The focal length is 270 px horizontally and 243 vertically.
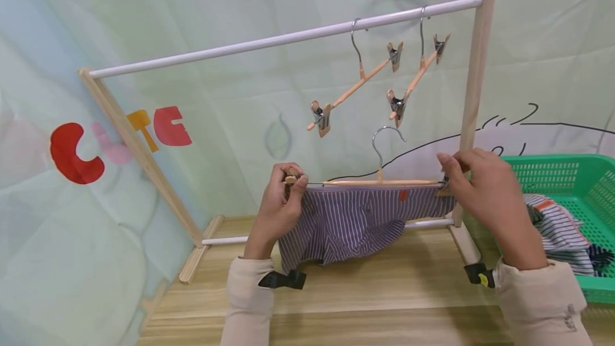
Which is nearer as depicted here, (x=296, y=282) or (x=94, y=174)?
(x=296, y=282)

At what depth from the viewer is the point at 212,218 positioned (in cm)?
74.6

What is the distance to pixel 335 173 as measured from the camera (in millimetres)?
651

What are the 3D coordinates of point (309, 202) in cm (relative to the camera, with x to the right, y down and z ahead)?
(0.3, 5.3, 43.5)

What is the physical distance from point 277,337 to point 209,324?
126mm

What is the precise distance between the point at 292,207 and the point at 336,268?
0.796 feet

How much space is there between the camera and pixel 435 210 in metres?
0.450

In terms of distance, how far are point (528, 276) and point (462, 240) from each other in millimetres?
262

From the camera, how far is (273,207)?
14.85 inches

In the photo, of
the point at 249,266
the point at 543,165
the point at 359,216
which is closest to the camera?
the point at 249,266

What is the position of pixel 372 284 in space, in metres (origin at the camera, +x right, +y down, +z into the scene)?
(0.121, 0.230, 0.495)

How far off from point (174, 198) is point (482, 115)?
677mm

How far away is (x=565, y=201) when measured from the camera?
1.873 ft

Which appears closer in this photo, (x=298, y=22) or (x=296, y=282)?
(x=296, y=282)

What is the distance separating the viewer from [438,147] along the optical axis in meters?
0.603

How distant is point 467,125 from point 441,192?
138 millimetres

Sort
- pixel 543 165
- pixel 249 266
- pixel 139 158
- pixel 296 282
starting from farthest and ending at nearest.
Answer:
1. pixel 543 165
2. pixel 139 158
3. pixel 296 282
4. pixel 249 266

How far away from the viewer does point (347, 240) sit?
46.3 centimetres

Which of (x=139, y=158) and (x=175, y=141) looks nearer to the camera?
(x=139, y=158)

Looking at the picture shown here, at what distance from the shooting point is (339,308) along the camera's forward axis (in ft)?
1.530

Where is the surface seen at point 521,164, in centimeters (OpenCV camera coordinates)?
(47.5, -2.0, 58.8)

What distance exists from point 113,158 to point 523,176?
2.705 ft

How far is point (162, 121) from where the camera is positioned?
1.958 ft
